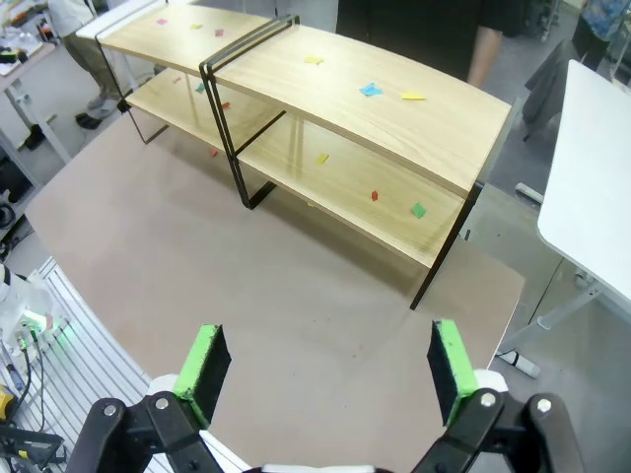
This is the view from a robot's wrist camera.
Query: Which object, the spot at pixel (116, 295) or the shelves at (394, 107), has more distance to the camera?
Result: That's the spot at pixel (116, 295).
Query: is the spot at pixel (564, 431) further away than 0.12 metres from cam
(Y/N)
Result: N
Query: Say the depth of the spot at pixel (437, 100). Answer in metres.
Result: 0.423 metres or so.
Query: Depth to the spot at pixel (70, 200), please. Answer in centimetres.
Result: It's 80.5 centimetres away.
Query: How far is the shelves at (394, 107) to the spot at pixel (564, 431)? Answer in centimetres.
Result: Best guess: 41.2 centimetres.
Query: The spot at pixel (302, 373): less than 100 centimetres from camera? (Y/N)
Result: Y
